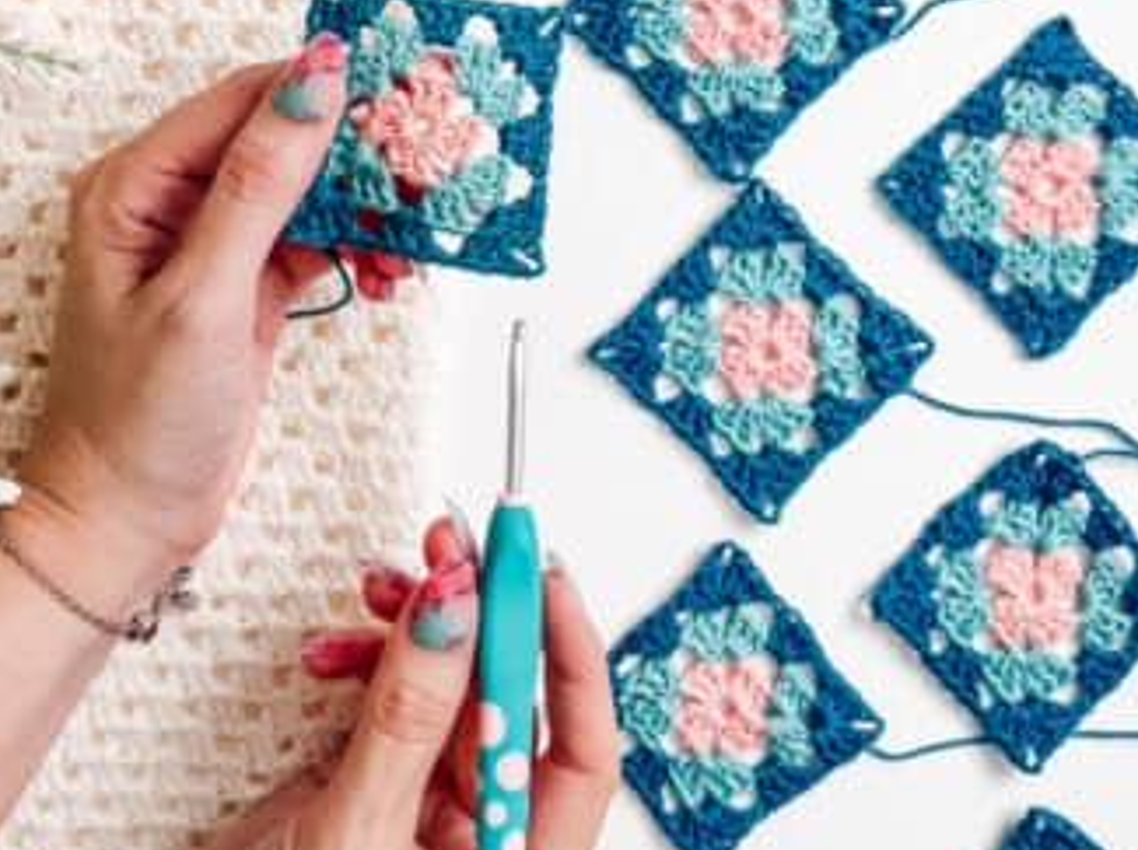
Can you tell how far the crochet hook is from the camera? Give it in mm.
The depth is 656 millimetres.
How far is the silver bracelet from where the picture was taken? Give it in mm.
It's roughly 671 millimetres from the lens.
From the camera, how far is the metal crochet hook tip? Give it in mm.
666 millimetres, roughly.
